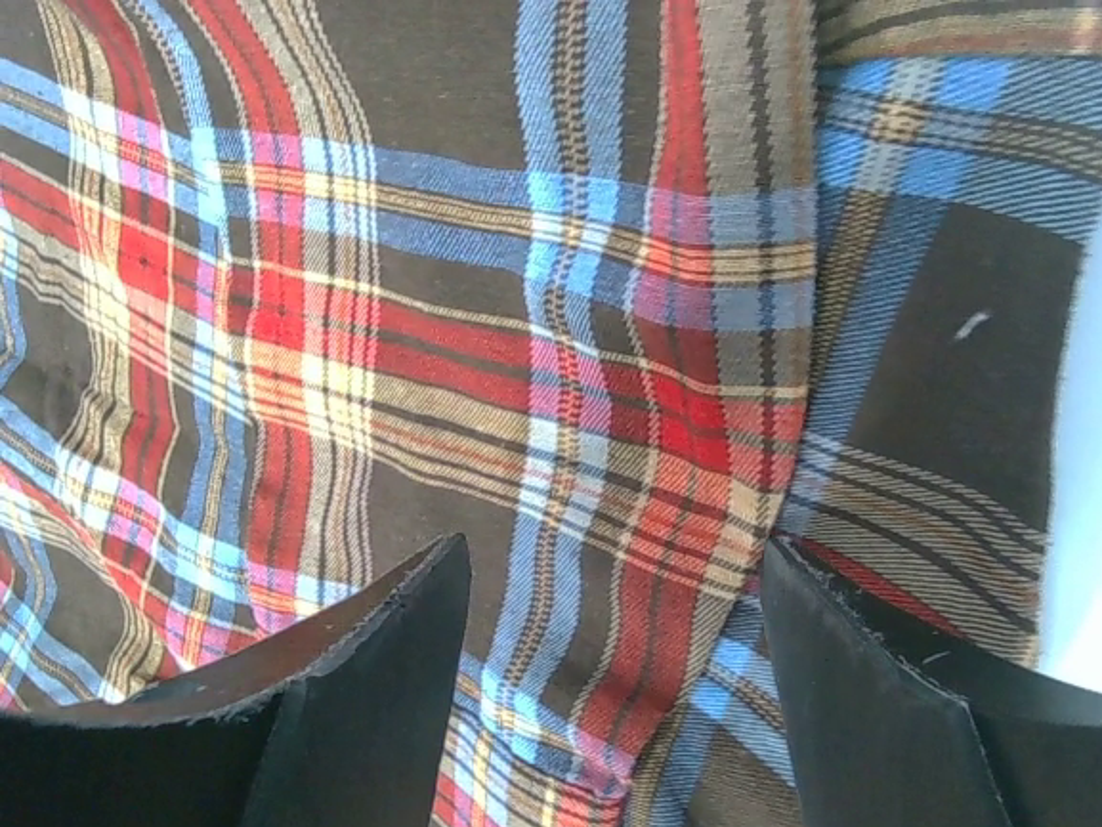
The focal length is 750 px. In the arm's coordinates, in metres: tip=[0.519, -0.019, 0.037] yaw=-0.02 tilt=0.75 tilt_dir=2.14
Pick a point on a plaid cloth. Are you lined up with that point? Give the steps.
Plaid cloth: pixel (617, 291)
Going straight down, the gripper lands at: (625, 522)
Gap right in the picture: about 0.000 m
Gap up in the picture: about 0.048 m
Picture right, in the arm's axes = (cos(yaw), sin(yaw)) = (cos(-0.02), sin(-0.02)) = (1.000, -0.020)
Picture up, in the arm's axes = (-sin(yaw), cos(yaw)) = (0.020, 1.000)
Move = gap right * picture right + gap up * picture up = 0.000 * (1.000, -0.020) + 0.048 * (0.020, 1.000) = (0.001, 0.048) m
Target = tip + move = (0.519, -0.019) + (0.001, 0.048) = (0.520, 0.029) m
Length of the move = sqrt(0.001^2 + 0.048^2) = 0.048 m
Lined up (within 0.02 m)? 0.048 >= 0.02, so no
